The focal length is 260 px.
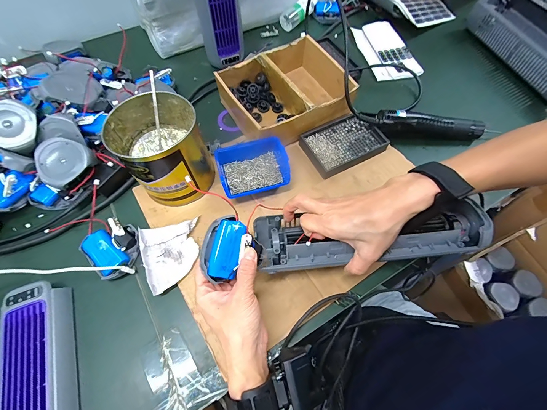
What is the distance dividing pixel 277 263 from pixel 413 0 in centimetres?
73.9

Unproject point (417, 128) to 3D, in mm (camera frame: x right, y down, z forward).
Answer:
(260, -137, 476)

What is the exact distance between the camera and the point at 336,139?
480 millimetres

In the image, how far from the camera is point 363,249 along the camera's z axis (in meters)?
0.301

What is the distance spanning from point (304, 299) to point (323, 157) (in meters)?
0.237

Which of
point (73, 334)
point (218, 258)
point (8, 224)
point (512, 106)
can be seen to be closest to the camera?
point (218, 258)

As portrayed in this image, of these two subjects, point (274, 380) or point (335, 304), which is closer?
point (274, 380)

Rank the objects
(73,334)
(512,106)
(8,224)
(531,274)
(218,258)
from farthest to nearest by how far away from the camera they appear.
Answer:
1. (531,274)
2. (512,106)
3. (8,224)
4. (73,334)
5. (218,258)

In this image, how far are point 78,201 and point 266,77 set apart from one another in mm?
400

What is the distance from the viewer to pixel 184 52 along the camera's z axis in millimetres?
604

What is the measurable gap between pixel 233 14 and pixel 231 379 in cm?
58.7

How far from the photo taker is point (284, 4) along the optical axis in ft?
2.121

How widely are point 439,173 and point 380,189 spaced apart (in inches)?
2.32

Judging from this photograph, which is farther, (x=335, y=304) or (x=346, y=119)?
(x=346, y=119)

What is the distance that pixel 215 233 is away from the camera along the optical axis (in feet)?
1.036

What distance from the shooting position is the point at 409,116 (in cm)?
46.8

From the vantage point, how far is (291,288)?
373mm

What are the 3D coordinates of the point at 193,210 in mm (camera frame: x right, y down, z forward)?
(-128, 8, 423)

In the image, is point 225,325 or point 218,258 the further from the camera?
point 218,258

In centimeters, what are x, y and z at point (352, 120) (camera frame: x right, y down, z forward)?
(14.9, -15.9, 49.5)

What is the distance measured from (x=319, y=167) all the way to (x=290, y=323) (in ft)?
0.834

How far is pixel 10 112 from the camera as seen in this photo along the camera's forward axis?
395 millimetres

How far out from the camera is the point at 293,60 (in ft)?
1.833
